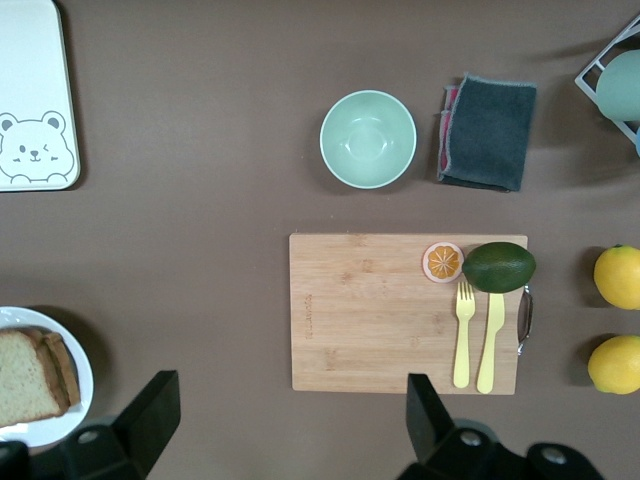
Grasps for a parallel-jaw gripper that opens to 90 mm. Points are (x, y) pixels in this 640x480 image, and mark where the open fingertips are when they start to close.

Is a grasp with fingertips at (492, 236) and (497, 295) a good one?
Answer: Yes

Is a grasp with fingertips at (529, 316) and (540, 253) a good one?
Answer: No

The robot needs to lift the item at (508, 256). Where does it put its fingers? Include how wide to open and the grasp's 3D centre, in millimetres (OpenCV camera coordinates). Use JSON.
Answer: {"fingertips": [[494, 234], [497, 296]], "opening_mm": 84, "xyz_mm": [229, 32, 509]}

